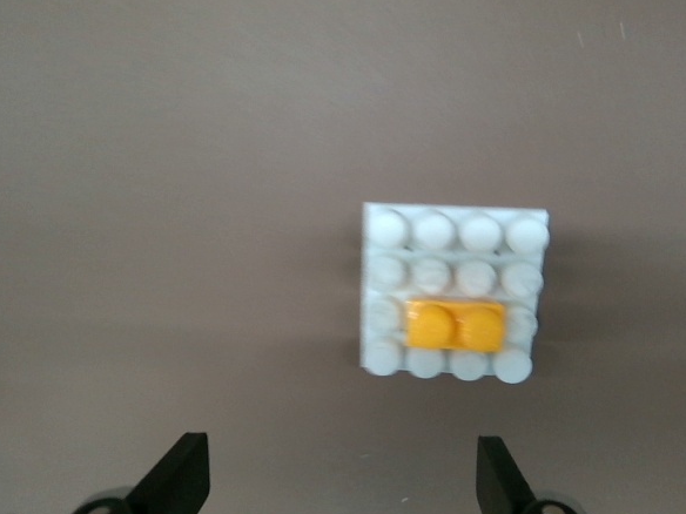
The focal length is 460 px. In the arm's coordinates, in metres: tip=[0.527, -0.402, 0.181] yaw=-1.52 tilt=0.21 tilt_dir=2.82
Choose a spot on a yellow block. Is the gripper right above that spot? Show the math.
Yellow block: pixel (454, 326)
Spot straight below the gripper: (376, 293)
Error right in the picture: about 0.052 m
Error up in the picture: about -0.013 m
Picture right, in the arm's axes = (cos(yaw), sin(yaw)) = (cos(-1.52), sin(-1.52)) = (0.051, -0.999)
Picture up, in the arm's axes = (-sin(yaw), cos(yaw)) = (0.999, 0.051)
Move = error right * picture right + error up * picture up = 0.052 * (0.051, -0.999) + (-0.013) * (0.999, 0.051) = (-0.010, -0.053) m
New position = tip + move = (0.527, -0.402) + (-0.010, -0.053) = (0.517, -0.455) m
Length of the move = sqrt((-0.010)^2 + (-0.053)^2) = 0.054 m
Lined up (within 0.02 m)? 0.054 >= 0.02, so no
